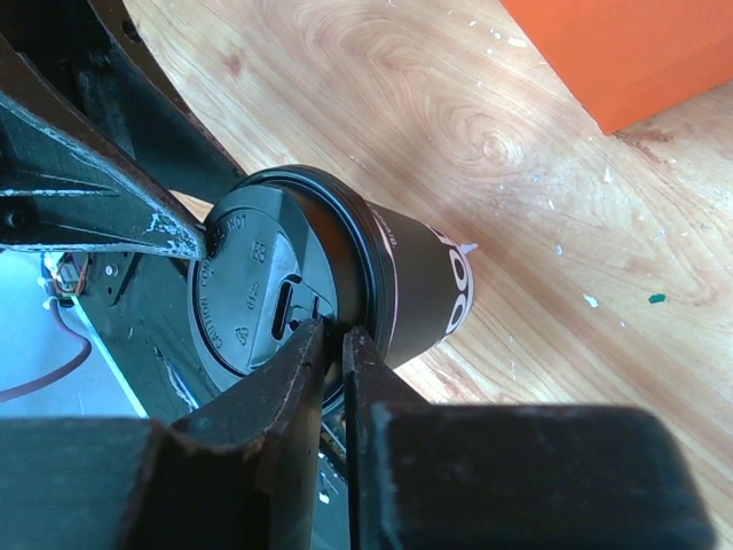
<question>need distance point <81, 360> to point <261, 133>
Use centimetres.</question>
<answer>29.0 cm</answer>
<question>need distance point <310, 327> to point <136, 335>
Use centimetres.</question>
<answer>32.2 cm</answer>
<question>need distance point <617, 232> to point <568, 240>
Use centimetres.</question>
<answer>2.0 cm</answer>
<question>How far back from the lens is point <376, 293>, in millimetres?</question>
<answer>152 mm</answer>
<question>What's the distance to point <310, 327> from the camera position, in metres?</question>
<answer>0.138 m</answer>
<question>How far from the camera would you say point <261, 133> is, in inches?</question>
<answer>12.9 in</answer>
